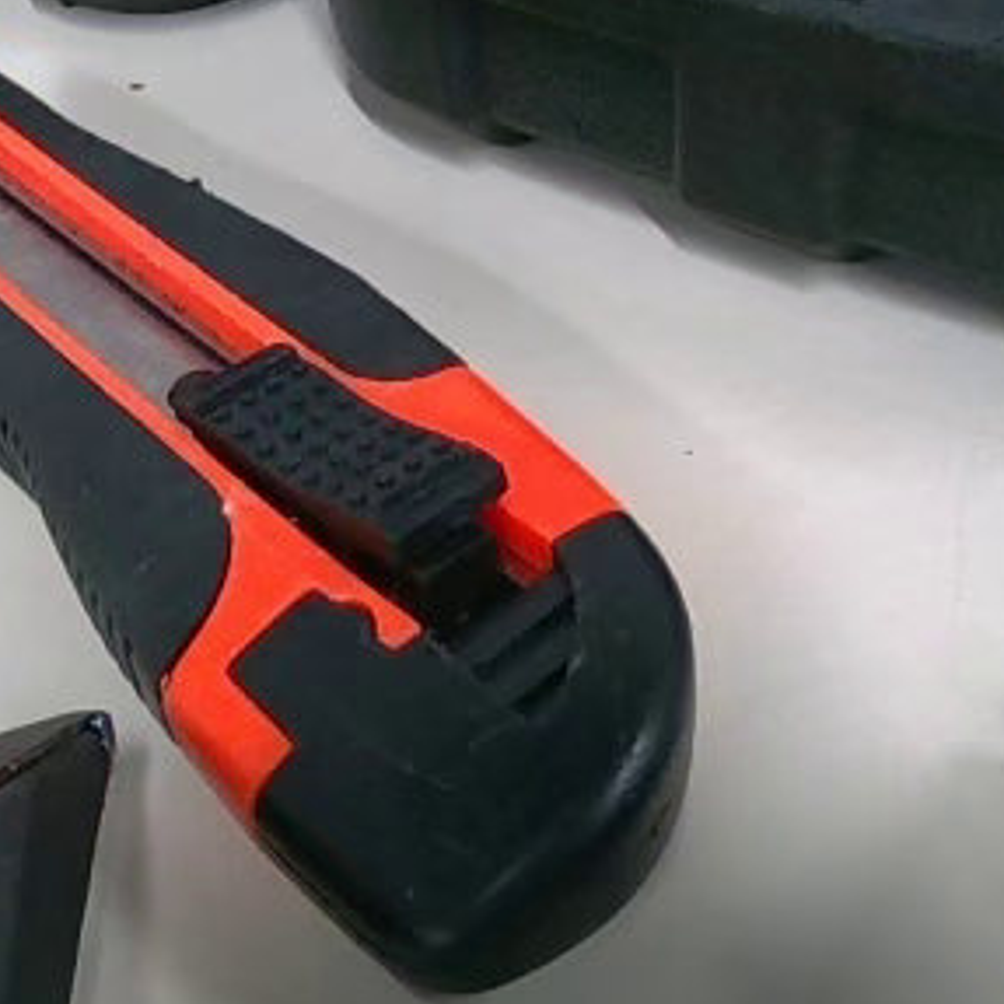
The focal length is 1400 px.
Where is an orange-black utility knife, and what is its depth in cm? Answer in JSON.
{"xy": [404, 631], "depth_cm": 9.9}
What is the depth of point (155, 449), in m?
0.12
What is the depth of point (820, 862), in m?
0.10
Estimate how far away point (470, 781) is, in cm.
9.2
